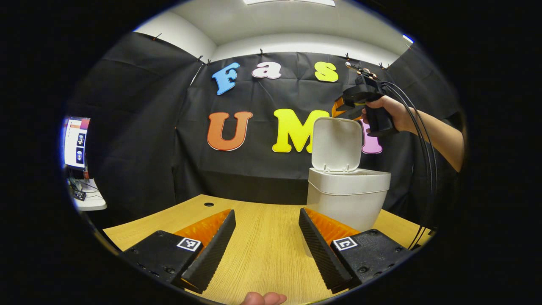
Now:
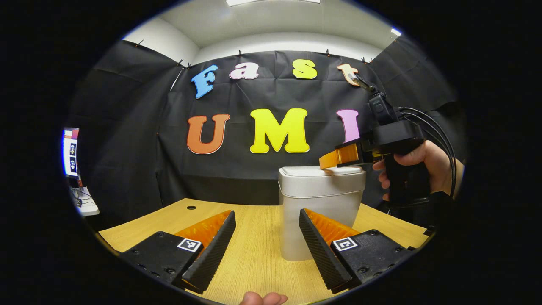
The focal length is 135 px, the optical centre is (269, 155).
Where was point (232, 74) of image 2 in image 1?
[254, 73]
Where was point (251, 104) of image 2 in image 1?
[274, 103]
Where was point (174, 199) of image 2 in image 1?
[189, 195]
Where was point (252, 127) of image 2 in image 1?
[275, 126]
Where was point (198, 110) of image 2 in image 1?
[220, 107]
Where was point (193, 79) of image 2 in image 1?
[214, 76]
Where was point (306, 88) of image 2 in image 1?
[328, 91]
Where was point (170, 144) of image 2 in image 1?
[189, 139]
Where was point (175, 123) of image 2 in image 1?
[196, 119]
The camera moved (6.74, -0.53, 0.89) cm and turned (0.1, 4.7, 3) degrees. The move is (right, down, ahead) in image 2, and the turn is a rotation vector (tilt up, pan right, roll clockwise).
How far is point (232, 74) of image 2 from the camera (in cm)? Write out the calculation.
Match in image 1: (254, 73)
Lens distortion: too large to triangulate
Depth by eye: about 85.6 cm
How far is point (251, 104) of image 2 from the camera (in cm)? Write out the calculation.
Match in image 1: (274, 103)
Lens distortion: too large to triangulate
Depth by eye: about 85.8 cm
